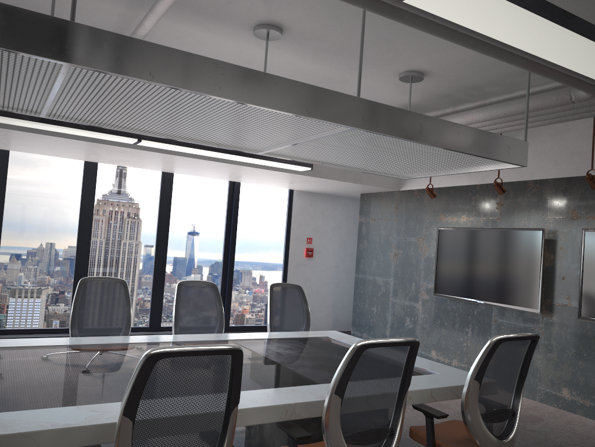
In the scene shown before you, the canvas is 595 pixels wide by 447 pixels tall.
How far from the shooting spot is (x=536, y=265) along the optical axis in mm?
5851

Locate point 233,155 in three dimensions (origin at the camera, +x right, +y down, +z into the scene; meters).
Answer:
(-0.69, -0.73, 5.51)

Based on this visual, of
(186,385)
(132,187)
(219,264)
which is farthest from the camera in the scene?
(219,264)

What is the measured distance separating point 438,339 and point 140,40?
19.6ft

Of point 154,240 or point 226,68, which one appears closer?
point 226,68

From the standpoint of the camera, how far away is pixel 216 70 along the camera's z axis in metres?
2.67

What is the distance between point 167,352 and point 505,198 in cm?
556

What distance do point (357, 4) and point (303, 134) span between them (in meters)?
1.06

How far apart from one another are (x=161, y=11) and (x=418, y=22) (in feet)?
6.04

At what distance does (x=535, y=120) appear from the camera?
453cm

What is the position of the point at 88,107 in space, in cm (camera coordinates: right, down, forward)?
(-129, -72, 319)

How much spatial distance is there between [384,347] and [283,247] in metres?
6.78

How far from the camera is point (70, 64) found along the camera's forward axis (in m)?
2.33

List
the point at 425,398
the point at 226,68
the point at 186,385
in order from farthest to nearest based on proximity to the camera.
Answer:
the point at 425,398 > the point at 226,68 > the point at 186,385

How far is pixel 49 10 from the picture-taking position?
4287mm

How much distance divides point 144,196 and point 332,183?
2.92m

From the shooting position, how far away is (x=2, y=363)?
3.01m

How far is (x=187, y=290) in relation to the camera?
15.4 feet

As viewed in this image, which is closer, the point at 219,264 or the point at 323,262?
the point at 219,264

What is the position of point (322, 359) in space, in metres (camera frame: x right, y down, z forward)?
(0.18, 0.99, 3.75)

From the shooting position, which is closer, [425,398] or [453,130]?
[425,398]

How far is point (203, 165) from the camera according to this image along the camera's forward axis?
6.95m

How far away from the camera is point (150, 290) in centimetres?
806
